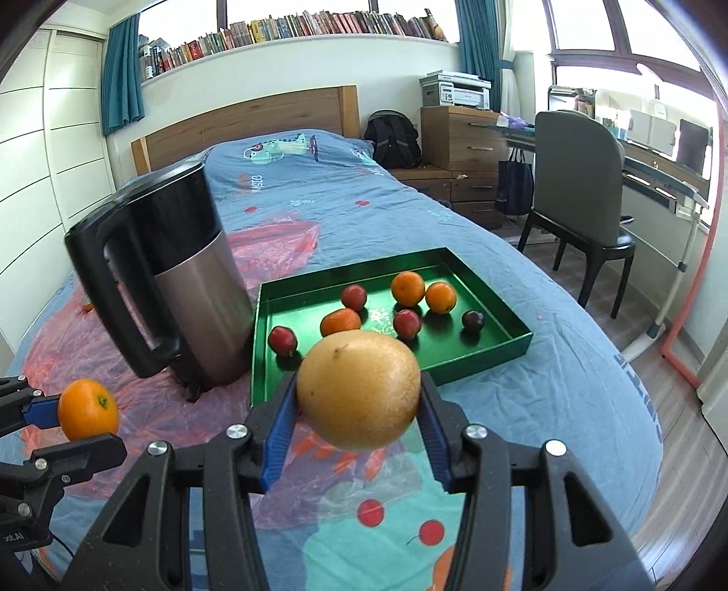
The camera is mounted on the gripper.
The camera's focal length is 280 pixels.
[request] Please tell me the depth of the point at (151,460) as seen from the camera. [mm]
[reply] 55 mm
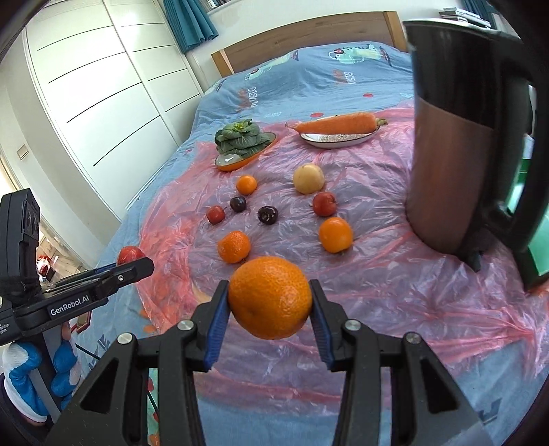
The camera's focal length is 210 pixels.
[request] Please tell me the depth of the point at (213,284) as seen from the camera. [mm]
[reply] 266 mm
